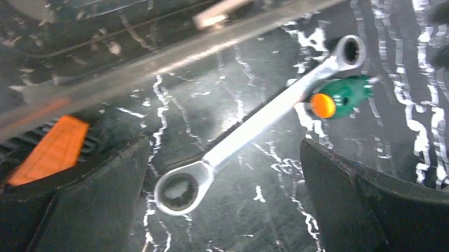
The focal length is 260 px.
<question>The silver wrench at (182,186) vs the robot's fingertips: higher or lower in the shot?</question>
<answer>Lower.</answer>
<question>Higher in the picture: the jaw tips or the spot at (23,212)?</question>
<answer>The jaw tips.</answer>
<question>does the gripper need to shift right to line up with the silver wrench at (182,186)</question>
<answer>No.</answer>
